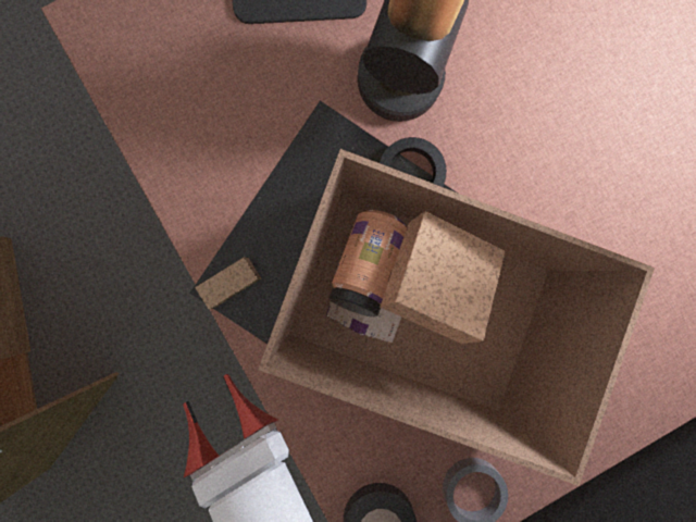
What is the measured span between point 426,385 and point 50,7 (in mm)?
867

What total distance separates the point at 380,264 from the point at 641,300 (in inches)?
11.69

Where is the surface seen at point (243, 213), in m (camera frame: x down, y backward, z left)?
(-0.077, -0.674, 0.171)

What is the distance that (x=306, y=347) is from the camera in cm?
62.0

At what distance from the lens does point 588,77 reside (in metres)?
0.70

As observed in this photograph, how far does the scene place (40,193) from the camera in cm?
156.4

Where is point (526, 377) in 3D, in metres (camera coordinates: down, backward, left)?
(0.179, -0.631, -0.273)

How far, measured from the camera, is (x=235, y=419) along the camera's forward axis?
1.57 metres

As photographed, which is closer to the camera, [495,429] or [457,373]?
[495,429]

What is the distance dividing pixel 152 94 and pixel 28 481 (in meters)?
1.49

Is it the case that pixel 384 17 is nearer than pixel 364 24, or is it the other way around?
pixel 384 17

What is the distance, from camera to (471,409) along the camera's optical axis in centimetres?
61.4

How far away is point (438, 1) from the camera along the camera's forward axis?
0.42 m

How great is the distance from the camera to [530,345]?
2.151ft

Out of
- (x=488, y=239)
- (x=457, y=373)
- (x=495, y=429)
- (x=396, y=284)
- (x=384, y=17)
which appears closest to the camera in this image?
(x=396, y=284)

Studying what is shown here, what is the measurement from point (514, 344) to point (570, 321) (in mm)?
123

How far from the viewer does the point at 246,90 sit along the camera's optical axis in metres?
0.68

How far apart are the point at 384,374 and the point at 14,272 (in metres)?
1.59

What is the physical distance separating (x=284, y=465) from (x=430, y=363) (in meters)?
0.36

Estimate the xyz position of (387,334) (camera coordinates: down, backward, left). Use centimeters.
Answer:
(10.5, -59.3, -5.7)

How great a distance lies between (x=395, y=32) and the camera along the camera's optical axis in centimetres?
49.5

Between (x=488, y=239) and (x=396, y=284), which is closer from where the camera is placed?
(x=396, y=284)

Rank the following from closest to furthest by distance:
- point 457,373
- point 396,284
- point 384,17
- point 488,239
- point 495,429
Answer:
point 396,284
point 384,17
point 495,429
point 488,239
point 457,373
